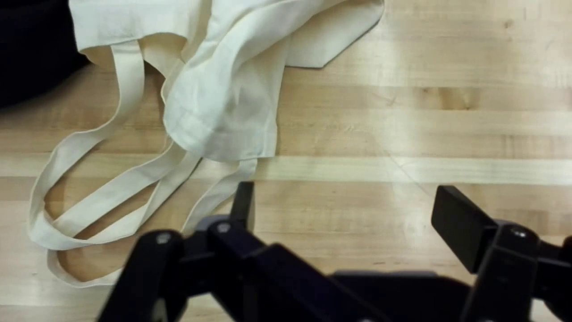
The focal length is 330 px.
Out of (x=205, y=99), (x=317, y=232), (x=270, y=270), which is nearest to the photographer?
(x=270, y=270)

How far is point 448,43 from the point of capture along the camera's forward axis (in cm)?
36.8

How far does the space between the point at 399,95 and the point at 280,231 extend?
0.196 meters

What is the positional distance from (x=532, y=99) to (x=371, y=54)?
0.597ft

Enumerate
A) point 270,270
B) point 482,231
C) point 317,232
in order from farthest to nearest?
point 317,232 → point 482,231 → point 270,270

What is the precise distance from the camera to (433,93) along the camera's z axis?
36.1 cm

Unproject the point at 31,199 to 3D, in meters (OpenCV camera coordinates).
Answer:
(-0.262, 0.039, 0.338)

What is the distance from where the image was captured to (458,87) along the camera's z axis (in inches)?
14.25

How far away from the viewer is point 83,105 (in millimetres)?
360

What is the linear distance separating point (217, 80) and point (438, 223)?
176 mm

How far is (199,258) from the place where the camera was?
0.355ft

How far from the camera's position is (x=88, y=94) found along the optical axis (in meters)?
0.362

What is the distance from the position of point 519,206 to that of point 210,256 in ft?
1.181

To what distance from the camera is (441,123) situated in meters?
0.357

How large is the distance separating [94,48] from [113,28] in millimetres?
28

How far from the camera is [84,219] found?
13.14 inches

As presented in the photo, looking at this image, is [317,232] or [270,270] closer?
[270,270]

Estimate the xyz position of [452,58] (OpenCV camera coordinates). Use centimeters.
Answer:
(18.5, -11.6, 36.6)

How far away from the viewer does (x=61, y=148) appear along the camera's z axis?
13.65 inches

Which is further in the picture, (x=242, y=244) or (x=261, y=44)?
(x=261, y=44)

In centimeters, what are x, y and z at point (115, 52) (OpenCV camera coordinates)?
(-15.8, -10.1, 30.3)

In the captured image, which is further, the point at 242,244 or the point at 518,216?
the point at 518,216

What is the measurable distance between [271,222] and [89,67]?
0.265 meters
